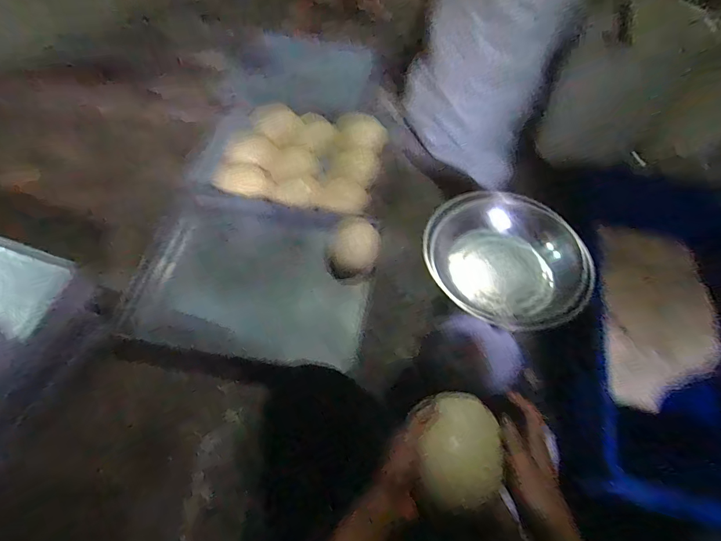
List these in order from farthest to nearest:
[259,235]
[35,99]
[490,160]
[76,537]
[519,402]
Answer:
1. [35,99]
2. [490,160]
3. [259,235]
4. [76,537]
5. [519,402]

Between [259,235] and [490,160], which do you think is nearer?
[259,235]

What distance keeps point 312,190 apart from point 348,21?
85.5 cm

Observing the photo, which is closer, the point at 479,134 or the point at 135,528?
the point at 135,528

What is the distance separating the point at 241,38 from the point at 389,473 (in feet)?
5.152

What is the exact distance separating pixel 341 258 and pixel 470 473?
574 mm

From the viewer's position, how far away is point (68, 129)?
1267 millimetres

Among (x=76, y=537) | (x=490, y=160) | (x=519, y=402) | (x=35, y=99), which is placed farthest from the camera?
(x=35, y=99)

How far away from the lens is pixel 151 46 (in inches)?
54.16

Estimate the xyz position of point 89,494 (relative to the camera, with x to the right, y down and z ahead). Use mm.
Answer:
(-452, 373, 651)

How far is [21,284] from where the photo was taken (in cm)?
76.1

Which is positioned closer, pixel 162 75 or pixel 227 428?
pixel 227 428

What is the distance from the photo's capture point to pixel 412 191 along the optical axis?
106.8cm

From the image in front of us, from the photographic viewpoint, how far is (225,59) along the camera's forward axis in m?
1.424

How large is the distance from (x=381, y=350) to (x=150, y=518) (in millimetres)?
493

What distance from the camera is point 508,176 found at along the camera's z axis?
1073 mm

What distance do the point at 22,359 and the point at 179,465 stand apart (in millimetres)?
339

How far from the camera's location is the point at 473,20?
0.865m

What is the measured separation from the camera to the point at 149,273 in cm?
89.6

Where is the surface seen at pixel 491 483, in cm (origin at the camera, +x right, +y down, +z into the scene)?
(14.8, 24.0, 44.1)

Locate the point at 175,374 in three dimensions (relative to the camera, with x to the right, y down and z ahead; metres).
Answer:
(-0.372, 0.208, 0.785)

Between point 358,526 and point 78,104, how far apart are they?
1.508 meters

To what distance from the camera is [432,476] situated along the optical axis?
0.453 metres
